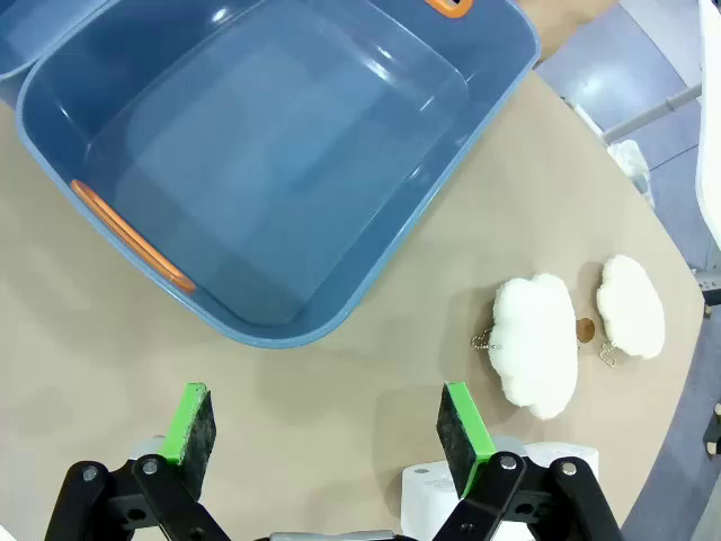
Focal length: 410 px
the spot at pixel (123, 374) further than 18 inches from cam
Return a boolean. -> False
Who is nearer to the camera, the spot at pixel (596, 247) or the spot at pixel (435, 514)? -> The spot at pixel (435, 514)
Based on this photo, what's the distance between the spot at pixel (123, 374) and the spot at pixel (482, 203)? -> About 11.0 inches
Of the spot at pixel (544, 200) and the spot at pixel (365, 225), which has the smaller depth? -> The spot at pixel (365, 225)
